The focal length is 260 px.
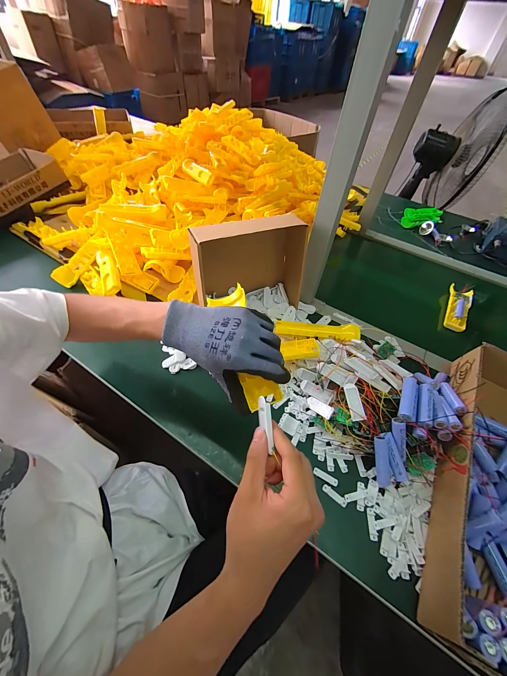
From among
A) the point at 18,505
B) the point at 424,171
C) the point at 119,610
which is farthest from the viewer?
the point at 424,171

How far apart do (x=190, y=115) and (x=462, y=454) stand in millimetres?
1276

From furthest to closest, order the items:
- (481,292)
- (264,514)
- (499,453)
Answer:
1. (481,292)
2. (499,453)
3. (264,514)

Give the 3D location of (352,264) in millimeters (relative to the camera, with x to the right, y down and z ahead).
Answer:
(323, -241, 833)

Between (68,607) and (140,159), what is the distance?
106.1 cm

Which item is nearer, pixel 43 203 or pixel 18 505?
pixel 18 505

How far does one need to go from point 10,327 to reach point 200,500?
415mm

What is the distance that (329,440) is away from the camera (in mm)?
413

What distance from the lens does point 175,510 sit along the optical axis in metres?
0.419

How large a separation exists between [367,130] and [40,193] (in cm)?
90.5

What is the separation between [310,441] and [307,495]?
21.0 cm

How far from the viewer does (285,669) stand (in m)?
0.709

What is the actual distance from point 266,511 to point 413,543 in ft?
0.853

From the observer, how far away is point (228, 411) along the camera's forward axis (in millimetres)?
444

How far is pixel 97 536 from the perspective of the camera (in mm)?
325

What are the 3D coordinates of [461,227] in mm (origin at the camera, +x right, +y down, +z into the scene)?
(703, -373, 863)

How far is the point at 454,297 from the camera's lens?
63.5 centimetres

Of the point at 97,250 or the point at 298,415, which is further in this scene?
the point at 97,250

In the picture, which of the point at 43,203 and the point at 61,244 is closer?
the point at 61,244

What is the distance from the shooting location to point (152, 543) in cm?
37.0

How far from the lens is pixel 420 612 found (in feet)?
0.949

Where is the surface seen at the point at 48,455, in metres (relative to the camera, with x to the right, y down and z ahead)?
(-0.280, 0.159, 0.348)

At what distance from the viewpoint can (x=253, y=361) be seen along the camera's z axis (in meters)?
0.269
